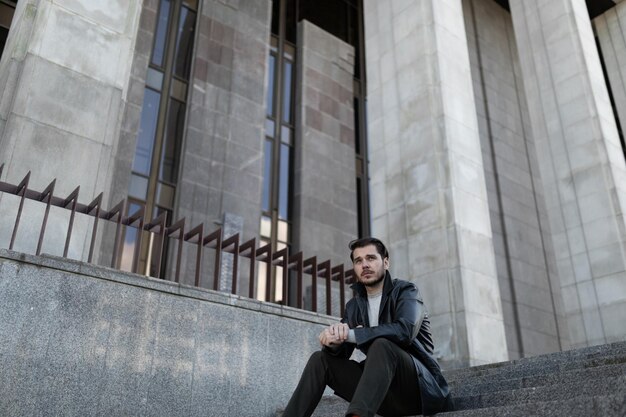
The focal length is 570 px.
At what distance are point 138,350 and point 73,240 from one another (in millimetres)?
2230

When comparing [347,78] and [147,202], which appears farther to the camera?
[347,78]

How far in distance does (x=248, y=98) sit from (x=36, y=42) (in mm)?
12945

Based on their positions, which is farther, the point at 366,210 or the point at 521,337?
the point at 366,210

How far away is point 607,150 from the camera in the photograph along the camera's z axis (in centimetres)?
1320

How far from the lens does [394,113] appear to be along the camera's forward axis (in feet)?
42.3

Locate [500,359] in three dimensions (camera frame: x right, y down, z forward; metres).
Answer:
(3.43, 2.76, 10.46)

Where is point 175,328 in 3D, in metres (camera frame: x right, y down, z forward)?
(-1.74, 1.52, 7.26)

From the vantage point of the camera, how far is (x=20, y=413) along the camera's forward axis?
5762mm

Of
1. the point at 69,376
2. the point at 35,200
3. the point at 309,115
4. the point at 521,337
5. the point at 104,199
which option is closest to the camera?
the point at 69,376

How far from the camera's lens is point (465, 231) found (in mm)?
10930

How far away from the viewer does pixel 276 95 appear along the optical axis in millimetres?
23984

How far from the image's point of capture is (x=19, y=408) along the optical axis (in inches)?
227

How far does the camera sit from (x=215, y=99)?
68.2 feet

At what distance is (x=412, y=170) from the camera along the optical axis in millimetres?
11898

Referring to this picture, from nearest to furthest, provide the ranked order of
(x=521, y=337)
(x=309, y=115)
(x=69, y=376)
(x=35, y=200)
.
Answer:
(x=69, y=376) < (x=35, y=200) < (x=521, y=337) < (x=309, y=115)

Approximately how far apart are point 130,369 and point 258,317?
198 centimetres

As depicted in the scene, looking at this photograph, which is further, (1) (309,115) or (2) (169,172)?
(1) (309,115)

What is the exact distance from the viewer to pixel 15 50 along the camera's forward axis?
9.08 metres

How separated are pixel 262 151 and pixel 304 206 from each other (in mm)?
2706

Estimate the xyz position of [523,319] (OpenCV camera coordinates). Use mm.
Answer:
(6395, 3372, 17391)

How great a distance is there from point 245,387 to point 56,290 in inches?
105

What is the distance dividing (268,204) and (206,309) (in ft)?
47.2
